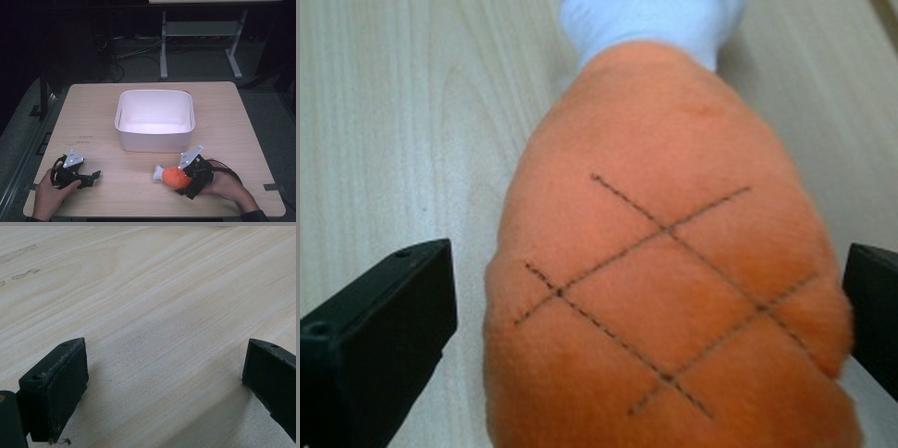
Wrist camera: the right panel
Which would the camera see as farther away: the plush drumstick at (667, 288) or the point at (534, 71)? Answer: The point at (534, 71).
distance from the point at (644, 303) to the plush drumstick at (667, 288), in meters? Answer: 0.005 m.
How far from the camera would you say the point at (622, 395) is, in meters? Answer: 0.066 m.
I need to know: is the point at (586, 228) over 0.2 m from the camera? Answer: No.
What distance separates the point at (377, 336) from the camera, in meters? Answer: 0.063 m.
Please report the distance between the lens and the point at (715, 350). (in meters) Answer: 0.068 m.
